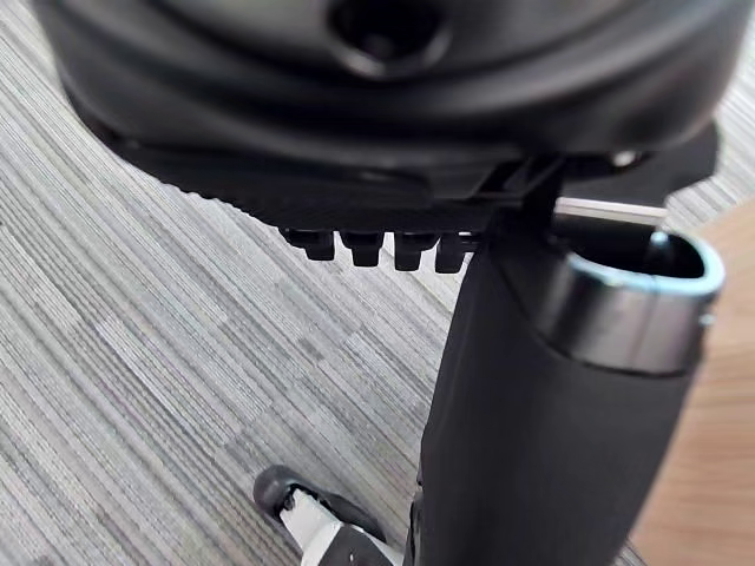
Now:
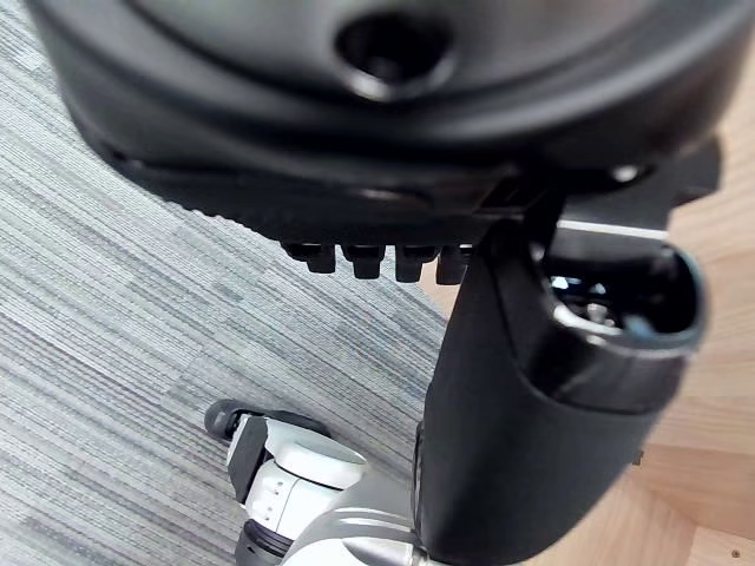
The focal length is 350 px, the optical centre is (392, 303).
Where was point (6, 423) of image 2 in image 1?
[60, 444]
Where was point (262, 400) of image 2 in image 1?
[318, 476]
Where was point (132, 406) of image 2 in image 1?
[186, 453]
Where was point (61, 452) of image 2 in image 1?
[101, 489]
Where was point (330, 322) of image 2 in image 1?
[408, 401]
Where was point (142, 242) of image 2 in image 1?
[244, 287]
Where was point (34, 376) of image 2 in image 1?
[104, 400]
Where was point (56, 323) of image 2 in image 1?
[142, 350]
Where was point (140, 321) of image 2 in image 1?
[221, 363]
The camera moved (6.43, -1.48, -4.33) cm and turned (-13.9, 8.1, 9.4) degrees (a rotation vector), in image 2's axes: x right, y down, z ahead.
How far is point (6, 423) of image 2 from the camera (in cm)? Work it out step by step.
Match in image 1: (60, 444)
Lens distortion: too large to triangulate
Estimated depth ≈ 45.1 cm
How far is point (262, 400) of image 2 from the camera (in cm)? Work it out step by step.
Match in image 1: (318, 476)
Lens distortion: small
Corrected for the turn = (318, 476) rotated by (13.9, -8.1, -9.4) degrees = (295, 397)
Disparity in x = 295 - 262 = 33 px
Pixels from centre = 295 - 392 = -97 px
Depth = (focal length · move right - pixels from centre · move ahead) / disparity = (350 · 6.43 - (-97) · (-4.33)) / 33 = (2250.5 - 420.01) / 33 = 1830.49 / 33 = 55.5 cm
